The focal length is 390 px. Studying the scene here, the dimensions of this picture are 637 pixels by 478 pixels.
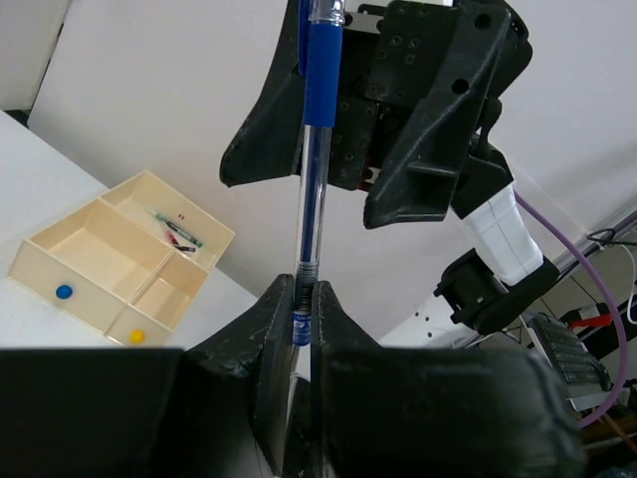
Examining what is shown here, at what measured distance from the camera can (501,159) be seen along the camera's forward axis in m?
0.33

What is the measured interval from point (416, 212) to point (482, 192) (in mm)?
168

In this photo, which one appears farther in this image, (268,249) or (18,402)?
(268,249)

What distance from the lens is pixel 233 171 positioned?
0.541 feet

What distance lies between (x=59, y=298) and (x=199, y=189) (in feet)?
1.23

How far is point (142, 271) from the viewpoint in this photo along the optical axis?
26.82 inches

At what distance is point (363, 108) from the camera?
0.21 m

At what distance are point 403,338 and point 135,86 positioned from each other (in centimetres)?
67.8

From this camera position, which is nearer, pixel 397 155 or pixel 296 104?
pixel 397 155

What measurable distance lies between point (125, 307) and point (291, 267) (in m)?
0.41

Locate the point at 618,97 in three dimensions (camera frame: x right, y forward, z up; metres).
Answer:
(0.505, 0.651, 0.245)

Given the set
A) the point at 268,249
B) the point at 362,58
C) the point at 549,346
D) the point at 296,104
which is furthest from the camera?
the point at 268,249

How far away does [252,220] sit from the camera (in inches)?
33.11

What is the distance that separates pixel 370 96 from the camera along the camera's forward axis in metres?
0.21

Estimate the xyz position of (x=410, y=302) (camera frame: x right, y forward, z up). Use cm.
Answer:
(20.7, 87.9, -13.4)

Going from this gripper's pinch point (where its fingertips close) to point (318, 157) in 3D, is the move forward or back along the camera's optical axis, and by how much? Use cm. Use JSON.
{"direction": "back", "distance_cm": 2.8}

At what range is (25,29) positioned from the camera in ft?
2.20

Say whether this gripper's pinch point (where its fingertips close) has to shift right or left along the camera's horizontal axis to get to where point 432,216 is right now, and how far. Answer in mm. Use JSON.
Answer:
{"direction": "right", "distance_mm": 62}

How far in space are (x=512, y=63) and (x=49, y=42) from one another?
824 millimetres

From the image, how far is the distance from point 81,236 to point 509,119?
0.76 metres

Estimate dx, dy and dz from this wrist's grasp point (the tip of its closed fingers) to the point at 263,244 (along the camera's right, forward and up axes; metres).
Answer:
(-0.115, 0.712, 0.012)

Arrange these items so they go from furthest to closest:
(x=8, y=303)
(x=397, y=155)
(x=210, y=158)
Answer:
1. (x=210, y=158)
2. (x=8, y=303)
3. (x=397, y=155)

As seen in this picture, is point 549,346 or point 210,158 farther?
point 210,158

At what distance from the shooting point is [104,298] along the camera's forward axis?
1.712 feet

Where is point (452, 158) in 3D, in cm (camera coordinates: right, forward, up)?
(6.5, 18.9, 4.1)

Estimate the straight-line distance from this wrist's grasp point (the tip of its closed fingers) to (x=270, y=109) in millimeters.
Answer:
82

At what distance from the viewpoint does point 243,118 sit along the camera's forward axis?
0.76 m
